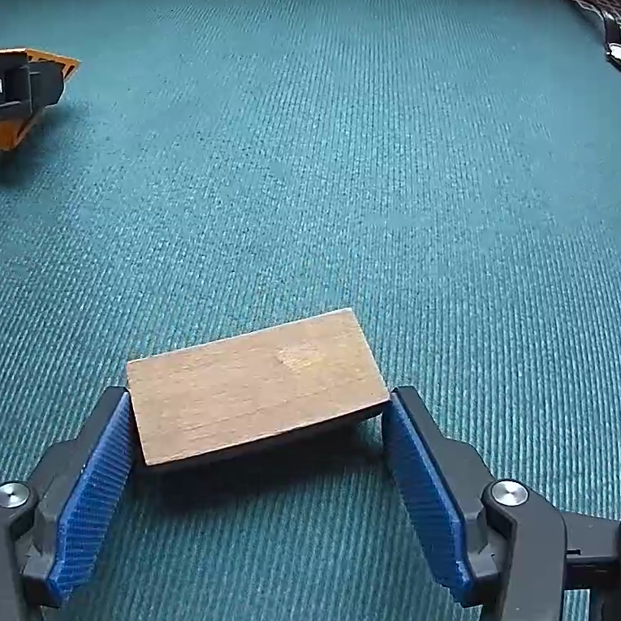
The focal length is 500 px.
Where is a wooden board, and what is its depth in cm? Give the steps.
Pixel: (213, 398)
Opposite edges: (135, 418), (373, 360)
Apparent size = sqrt((373 - 135)^2 + (418 - 360)^2) = 245 px
Actual size: about 5.7 cm
Distance = focal length * actual size / apparent size = 500 * 5.7 / 245 = 11.6 cm
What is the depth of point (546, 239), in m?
0.159
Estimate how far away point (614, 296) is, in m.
0.144
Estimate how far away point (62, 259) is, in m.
0.157
